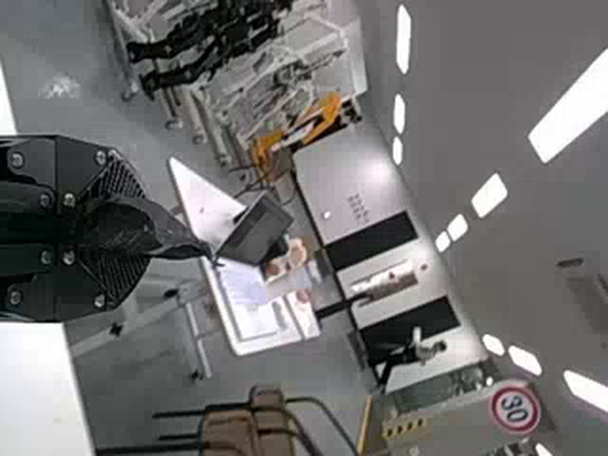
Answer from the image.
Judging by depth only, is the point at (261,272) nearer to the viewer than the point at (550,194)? Yes
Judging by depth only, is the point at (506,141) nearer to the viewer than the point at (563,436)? Yes
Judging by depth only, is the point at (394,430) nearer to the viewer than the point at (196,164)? No
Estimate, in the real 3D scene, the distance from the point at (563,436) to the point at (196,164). 22.6 ft
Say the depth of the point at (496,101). 12.9 ft
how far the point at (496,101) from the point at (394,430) 19.7 ft
